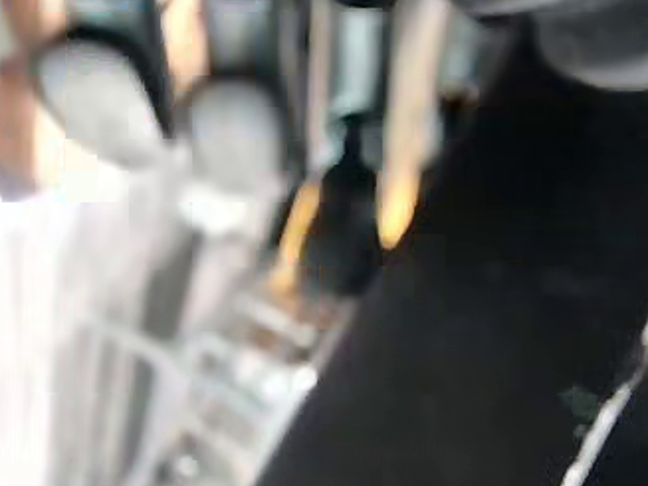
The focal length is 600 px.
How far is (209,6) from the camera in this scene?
8.4 centimetres

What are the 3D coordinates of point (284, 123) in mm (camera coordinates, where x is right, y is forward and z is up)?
(-6, 90, 18)

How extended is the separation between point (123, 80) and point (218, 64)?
0.049 feet

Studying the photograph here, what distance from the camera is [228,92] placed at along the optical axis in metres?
0.086

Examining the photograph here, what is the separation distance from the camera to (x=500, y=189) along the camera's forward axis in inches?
4.14

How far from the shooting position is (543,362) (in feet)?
0.310

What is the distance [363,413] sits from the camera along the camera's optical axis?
0.089m

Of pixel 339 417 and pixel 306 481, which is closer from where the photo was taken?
pixel 339 417

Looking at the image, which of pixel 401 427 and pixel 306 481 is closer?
pixel 401 427

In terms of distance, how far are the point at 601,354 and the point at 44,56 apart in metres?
0.096

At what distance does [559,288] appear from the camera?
0.325 feet

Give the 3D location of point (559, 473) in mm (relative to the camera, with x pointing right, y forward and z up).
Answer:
(34, 90, -34)

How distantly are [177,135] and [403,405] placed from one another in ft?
0.192

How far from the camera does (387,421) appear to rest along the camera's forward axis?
9.0 cm

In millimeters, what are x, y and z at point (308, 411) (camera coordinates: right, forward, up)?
(-2, 89, -25)

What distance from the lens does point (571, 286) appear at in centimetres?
9.9

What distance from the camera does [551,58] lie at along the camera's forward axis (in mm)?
75

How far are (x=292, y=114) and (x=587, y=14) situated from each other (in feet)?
0.135

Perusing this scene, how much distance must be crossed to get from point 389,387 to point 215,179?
0.043m
